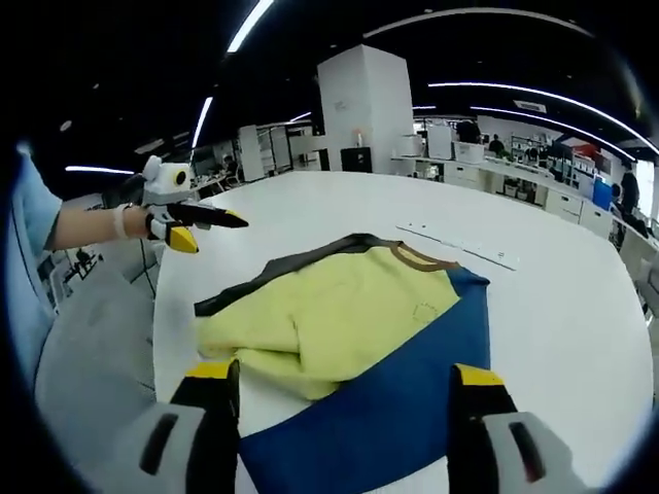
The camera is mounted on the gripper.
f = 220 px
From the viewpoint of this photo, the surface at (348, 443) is 133 mm away.
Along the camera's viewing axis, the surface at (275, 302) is 270 mm out.
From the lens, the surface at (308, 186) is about 1060 mm away.
